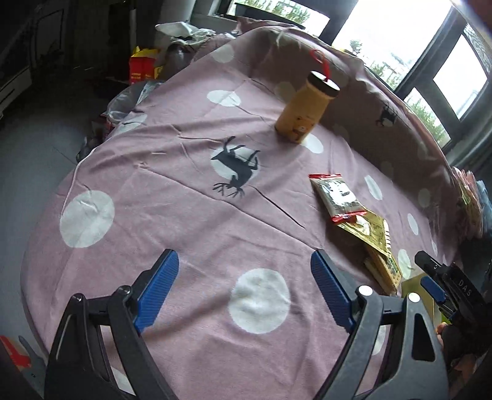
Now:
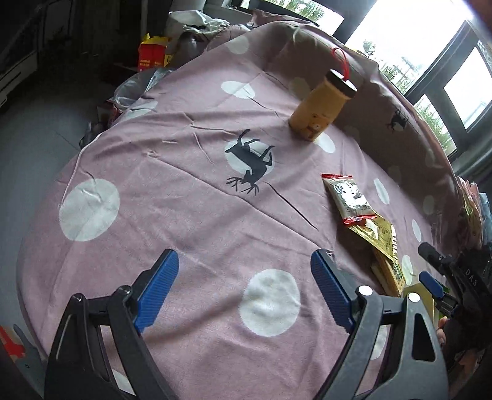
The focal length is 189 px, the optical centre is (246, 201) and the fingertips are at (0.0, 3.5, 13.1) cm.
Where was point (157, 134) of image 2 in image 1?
[147, 146]
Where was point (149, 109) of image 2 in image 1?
[139, 122]
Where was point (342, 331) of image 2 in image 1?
[340, 329]
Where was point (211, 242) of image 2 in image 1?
[199, 245]
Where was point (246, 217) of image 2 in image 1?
[232, 220]
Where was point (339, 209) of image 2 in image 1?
[327, 207]
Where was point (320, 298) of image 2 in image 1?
[311, 295]
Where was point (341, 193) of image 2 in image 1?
[329, 192]
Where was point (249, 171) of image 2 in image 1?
[235, 176]
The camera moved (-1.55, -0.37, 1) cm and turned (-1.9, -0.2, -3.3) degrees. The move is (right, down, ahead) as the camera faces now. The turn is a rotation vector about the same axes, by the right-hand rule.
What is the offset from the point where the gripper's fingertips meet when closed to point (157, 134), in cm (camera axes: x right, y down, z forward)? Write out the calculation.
Same point in image 1: (147, 146)
Lens distortion: too large to triangulate
Estimated depth: about 19.4 cm
Right of the camera: about -10.4 cm
Down from the camera: about -7.9 cm
Offset = (right, down, depth) - fingertips = (-10.4, -7.9, 19.4) - (0.0, 3.5, 13.1) = (-10.4, -11.4, 6.3) cm
Between the fingers? no
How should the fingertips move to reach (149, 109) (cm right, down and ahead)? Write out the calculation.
Same point in image 1: (139, 122)
Lens distortion: too large to triangulate
Estimated depth: about 21.6 cm
Right of the camera: about -13.5 cm
Down from the camera: about -12.9 cm
Offset = (right, down, depth) - fingertips = (-13.5, -12.9, 21.6) - (0.0, 3.5, 13.1) = (-13.5, -16.4, 8.5) cm
Between the fingers? no
